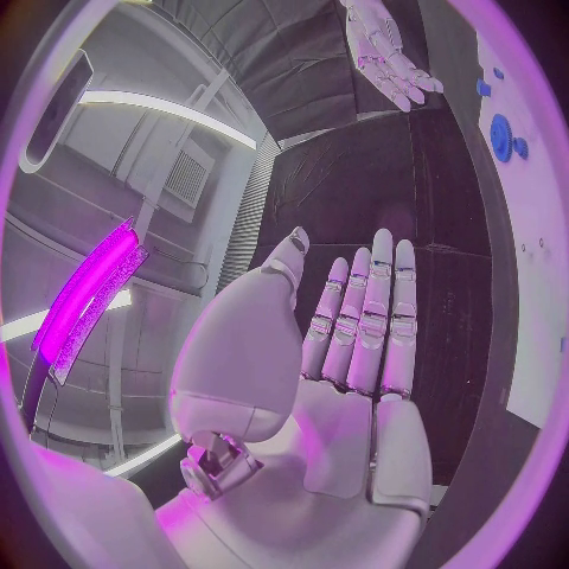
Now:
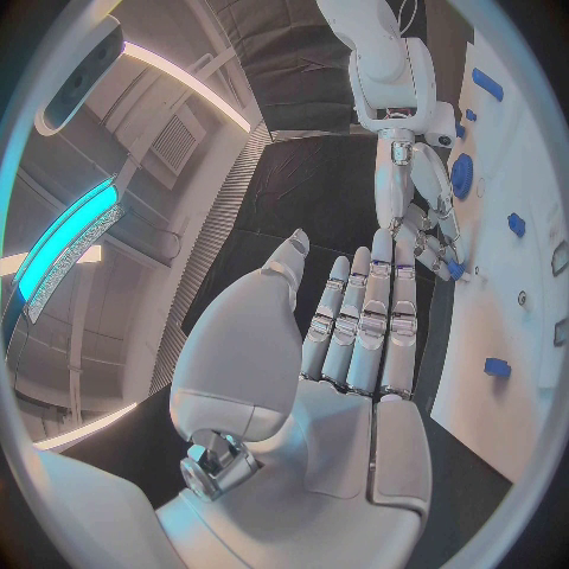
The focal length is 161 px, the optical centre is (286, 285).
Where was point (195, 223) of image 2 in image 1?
[218, 249]
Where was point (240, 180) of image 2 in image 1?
[256, 198]
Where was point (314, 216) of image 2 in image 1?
[339, 214]
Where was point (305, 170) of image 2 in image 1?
[320, 170]
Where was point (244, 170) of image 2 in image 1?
[258, 186]
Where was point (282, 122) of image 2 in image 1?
[288, 129]
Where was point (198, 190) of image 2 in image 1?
[217, 217]
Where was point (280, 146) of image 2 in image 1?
[290, 153]
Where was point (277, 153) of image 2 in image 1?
[289, 161]
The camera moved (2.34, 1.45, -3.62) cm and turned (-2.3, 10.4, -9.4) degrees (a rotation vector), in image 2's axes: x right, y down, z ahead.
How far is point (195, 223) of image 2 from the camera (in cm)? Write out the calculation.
Match in image 1: (218, 249)
Lens distortion: too large to triangulate
Depth ~ 167.1 cm
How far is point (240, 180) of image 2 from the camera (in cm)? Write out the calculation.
Match in image 1: (256, 198)
Lens distortion: too large to triangulate
Depth ~ 152.3 cm
